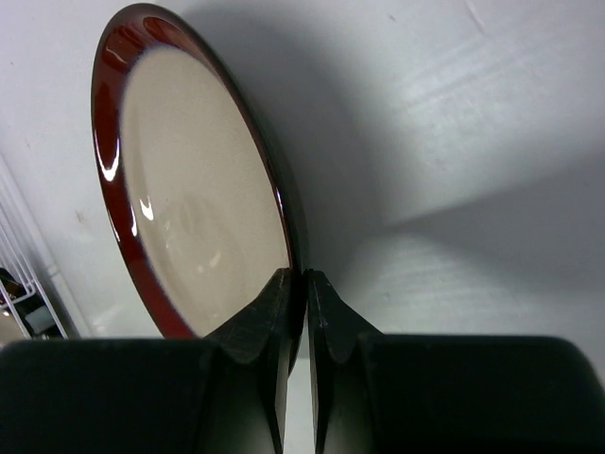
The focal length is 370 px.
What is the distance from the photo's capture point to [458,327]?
0.514ft

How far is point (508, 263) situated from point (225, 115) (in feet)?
0.43

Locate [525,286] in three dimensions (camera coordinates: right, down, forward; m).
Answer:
(0.083, 0.022, 0.136)

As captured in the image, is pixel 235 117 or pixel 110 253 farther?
pixel 110 253

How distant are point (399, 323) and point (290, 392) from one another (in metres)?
0.10

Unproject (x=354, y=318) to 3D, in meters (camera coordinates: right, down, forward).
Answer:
(0.014, 0.023, 0.093)

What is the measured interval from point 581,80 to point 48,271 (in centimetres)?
53.1

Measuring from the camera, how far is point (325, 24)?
0.15 metres

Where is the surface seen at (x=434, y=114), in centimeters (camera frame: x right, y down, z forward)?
(4.9, -4.0, 13.5)

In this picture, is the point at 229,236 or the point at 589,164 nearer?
the point at 589,164

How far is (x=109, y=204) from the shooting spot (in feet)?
0.86

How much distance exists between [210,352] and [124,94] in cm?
21.7

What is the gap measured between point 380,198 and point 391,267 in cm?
3.2

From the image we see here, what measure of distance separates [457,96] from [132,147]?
187 millimetres

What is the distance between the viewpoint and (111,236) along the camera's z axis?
32.1cm

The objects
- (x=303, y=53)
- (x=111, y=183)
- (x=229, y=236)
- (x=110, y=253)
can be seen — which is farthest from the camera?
(x=110, y=253)

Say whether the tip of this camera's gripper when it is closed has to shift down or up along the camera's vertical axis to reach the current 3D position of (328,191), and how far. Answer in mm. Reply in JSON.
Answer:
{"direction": "up", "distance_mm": 37}

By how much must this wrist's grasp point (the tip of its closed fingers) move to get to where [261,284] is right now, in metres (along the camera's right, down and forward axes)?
(-0.019, 0.008, 0.036)

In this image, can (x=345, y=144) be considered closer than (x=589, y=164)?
No

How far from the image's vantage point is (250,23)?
16.9cm

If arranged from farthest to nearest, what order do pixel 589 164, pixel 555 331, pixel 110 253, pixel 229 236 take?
pixel 110 253, pixel 229 236, pixel 555 331, pixel 589 164

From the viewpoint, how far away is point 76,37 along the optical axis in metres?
0.26

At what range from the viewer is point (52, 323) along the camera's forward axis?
451 mm

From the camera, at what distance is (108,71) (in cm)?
20.6

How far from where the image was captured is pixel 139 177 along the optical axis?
237mm

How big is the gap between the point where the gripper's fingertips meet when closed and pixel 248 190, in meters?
0.05

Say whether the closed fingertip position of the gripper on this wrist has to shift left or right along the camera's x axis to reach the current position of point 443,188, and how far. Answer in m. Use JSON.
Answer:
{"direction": "right", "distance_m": 0.055}
